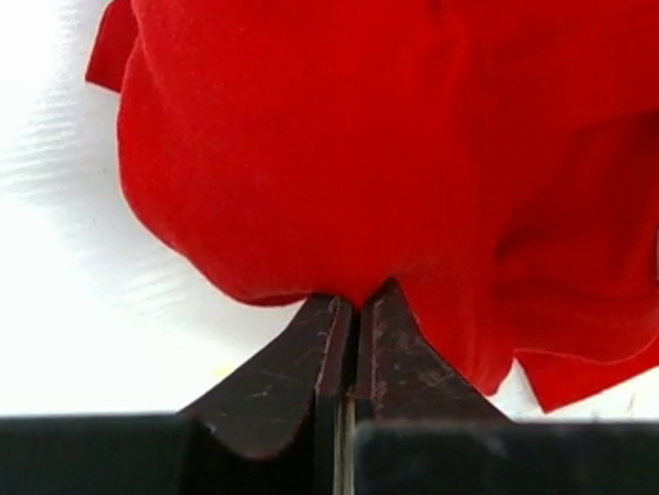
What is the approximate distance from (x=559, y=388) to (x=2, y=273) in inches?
8.07

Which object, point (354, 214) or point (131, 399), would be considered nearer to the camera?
point (354, 214)

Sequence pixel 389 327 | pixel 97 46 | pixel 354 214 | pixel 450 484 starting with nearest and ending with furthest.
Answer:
1. pixel 450 484
2. pixel 389 327
3. pixel 354 214
4. pixel 97 46

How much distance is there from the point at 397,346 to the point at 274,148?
0.052 meters

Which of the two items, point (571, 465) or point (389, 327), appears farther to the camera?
point (389, 327)

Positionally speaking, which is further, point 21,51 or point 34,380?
point 34,380

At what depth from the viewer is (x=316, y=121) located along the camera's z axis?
0.455 ft

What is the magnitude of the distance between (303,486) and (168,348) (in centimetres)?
19.4

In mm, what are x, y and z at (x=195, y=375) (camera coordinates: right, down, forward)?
(-44, 42, 251)

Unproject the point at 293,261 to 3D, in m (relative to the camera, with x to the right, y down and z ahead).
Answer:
(-0.006, 0.003, 0.140)

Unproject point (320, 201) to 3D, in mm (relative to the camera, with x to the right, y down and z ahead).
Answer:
(-2, -9, 138)

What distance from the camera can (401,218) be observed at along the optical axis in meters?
0.146

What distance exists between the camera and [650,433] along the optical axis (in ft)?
0.107

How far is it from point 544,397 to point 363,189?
186mm

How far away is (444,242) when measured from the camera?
15.6cm

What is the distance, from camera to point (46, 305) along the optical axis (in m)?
0.231

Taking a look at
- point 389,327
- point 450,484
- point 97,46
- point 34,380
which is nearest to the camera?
point 450,484

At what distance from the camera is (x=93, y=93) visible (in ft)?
0.707

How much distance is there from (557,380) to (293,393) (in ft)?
0.742

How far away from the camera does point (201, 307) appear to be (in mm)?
244

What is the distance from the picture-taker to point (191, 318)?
0.245 meters

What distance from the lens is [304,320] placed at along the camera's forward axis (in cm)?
11.6

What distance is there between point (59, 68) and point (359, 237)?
4.65 inches
